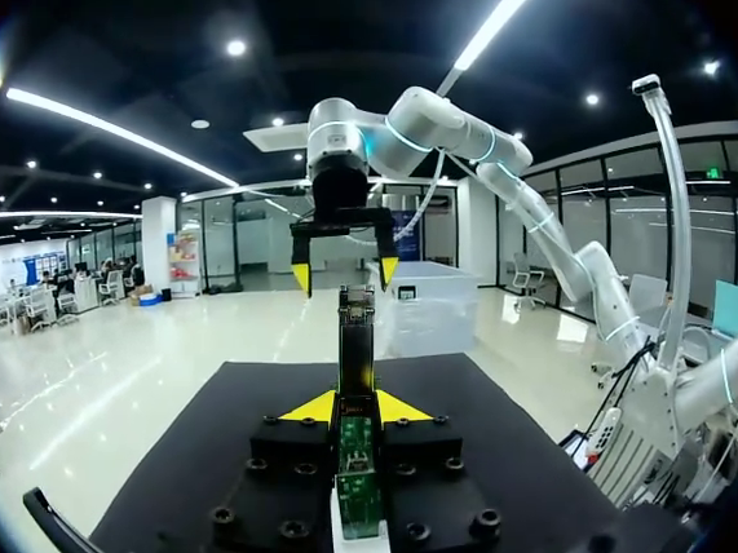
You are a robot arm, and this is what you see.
**Question:** distance camera point <451, 250>
Measure in metres. Answer in JSON.
**Answer:** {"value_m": 5.80}

**Question:** checking depth order, point <499, 363> or point <154, 262> nearer the camera? Answer in JSON.
**Answer:** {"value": "point <499, 363>"}

**Question:** Depth order question: does point <195, 146> come after point <383, 98> going away from the camera? Answer in JSON.
**Answer:** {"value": true}

**Question:** Depth of point <150, 429> from the viewer, in metres? Answer in JSON.
**Answer:** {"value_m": 1.13}

**Question:** I want to know how far point <177, 375> is from the camera. Measure in metres. Answer in JSON.
**Answer:** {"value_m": 1.88}

**Question:** How far would I have to move to get from point <499, 363> to point <383, 98> in a straight line, in metres? Answer in JSON.
**Answer:** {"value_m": 3.08}

